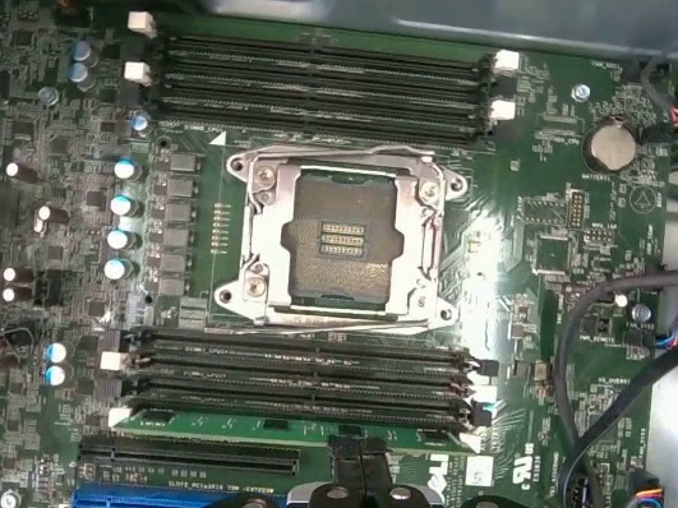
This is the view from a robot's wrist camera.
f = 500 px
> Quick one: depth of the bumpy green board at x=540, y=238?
Maybe 0.222 metres.
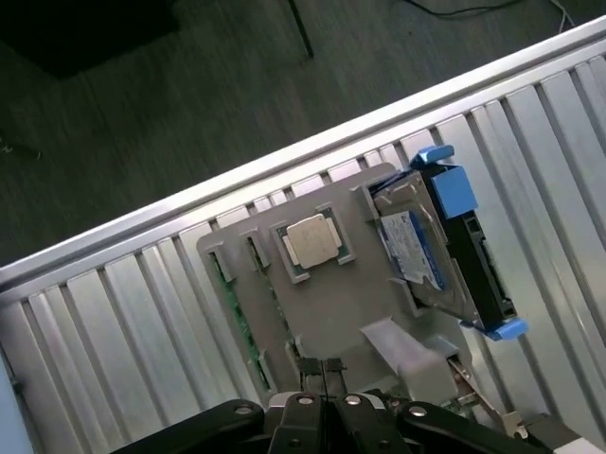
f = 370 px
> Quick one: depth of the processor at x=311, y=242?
Maybe 0.348 metres.
